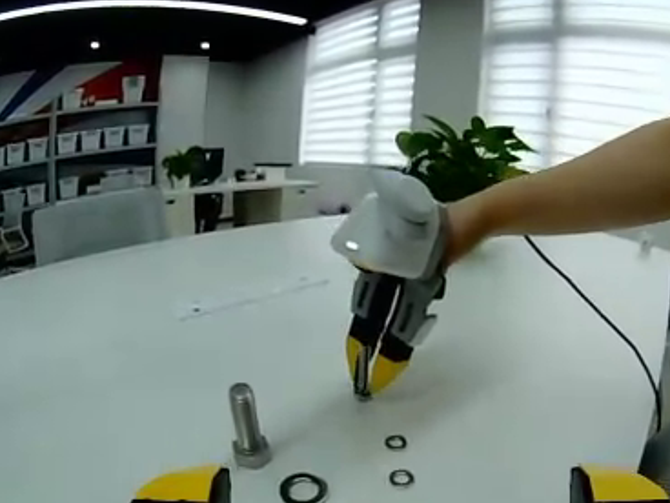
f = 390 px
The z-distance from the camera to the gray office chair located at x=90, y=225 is 33.1 inches.
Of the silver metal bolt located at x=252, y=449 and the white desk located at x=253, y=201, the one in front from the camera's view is the silver metal bolt.
